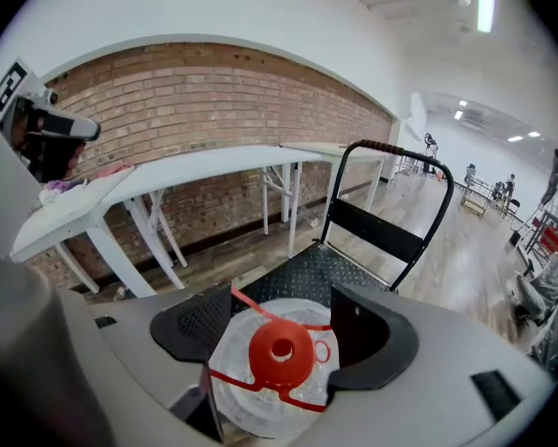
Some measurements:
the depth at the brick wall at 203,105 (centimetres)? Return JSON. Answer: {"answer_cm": 65.4}
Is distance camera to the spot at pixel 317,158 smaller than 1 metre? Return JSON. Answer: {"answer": true}
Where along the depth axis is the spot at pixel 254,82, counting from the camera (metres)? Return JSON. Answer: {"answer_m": 0.729}
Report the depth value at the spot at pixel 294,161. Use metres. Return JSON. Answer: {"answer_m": 0.525}
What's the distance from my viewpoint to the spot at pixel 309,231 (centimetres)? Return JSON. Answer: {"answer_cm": 137.5}
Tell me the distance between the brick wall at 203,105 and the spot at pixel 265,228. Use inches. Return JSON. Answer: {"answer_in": 40.5}
